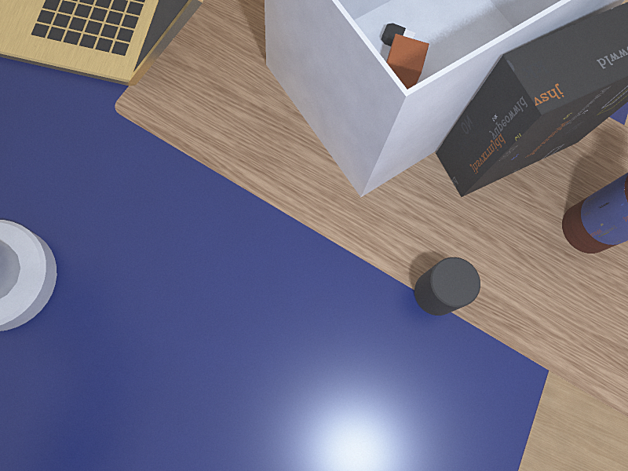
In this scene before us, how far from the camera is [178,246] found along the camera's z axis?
1.901 ft

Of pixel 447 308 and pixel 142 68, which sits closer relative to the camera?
pixel 447 308

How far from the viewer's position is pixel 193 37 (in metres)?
0.651

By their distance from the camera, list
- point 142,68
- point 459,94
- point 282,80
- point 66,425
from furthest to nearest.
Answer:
point 282,80
point 142,68
point 66,425
point 459,94

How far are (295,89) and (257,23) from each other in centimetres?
12.4

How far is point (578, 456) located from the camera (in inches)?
52.87

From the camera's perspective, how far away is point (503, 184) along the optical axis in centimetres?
62.6

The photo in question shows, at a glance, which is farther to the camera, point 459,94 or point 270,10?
point 270,10

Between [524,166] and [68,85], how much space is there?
21.13 inches

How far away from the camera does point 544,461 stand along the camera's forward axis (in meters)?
1.334

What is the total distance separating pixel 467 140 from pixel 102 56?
1.387ft

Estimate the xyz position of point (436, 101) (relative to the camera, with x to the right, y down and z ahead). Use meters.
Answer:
(0.104, -0.113, 0.456)

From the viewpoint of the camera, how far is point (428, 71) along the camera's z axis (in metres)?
0.657

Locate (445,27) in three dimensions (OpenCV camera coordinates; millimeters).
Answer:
(165, -261, 676)

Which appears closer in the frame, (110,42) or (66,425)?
(66,425)

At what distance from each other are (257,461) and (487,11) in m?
0.601

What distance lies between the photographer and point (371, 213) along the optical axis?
23.81 inches

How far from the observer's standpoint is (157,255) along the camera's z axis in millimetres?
575

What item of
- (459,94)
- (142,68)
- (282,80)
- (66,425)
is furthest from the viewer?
(282,80)

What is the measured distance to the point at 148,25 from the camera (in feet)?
2.090

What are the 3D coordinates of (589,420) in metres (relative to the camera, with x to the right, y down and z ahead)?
(0.703, 0.471, 1.369)

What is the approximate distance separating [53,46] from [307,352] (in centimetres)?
45.4

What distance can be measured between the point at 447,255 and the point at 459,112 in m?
0.157
